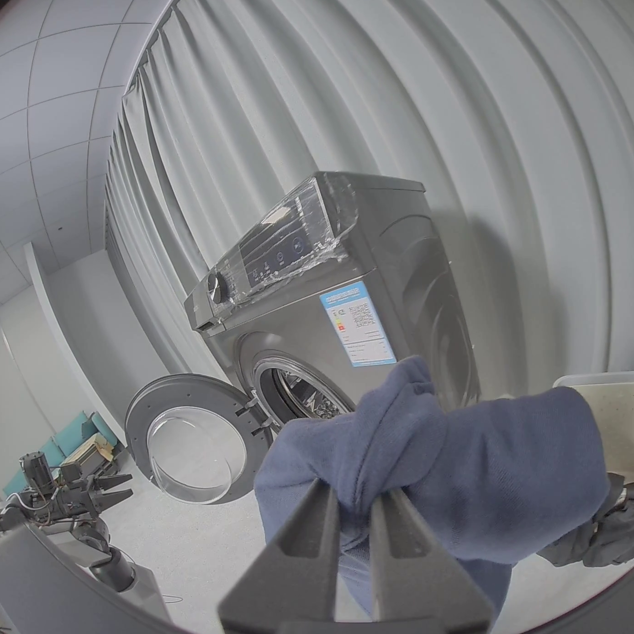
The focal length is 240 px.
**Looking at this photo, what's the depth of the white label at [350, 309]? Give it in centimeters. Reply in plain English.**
The camera is separated from the white label at [350, 309] by 28.5 cm.

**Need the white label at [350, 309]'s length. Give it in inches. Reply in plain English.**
The longest measurement of the white label at [350, 309] is around 4.3 in.

